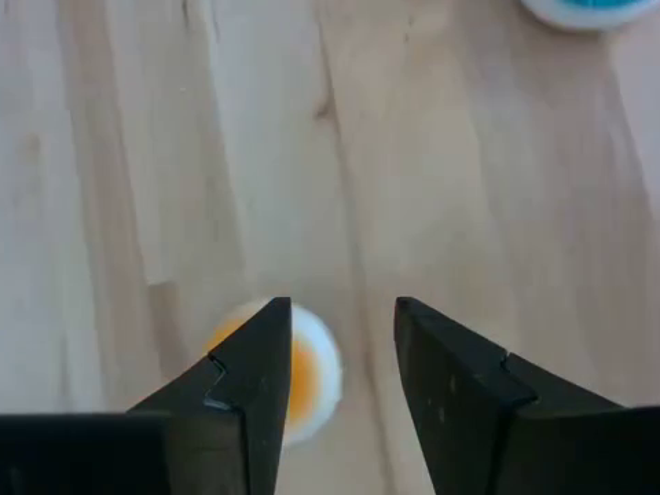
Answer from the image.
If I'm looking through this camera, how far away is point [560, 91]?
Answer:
Its depth is about 145 mm.
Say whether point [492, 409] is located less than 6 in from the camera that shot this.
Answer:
Yes
